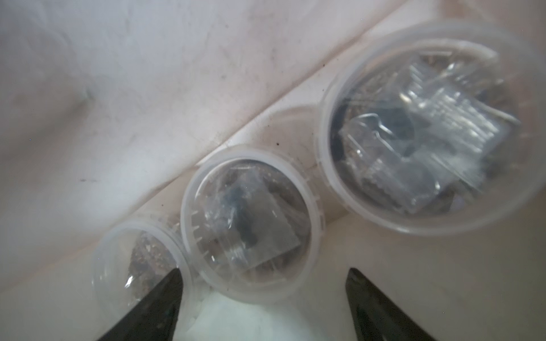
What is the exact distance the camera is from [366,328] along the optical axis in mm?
82

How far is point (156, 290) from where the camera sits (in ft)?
0.251

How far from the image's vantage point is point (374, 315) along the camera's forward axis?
0.075 meters

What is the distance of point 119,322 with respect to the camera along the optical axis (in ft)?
0.204

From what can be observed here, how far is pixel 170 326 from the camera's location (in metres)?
0.082

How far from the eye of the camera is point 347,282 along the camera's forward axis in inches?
3.85
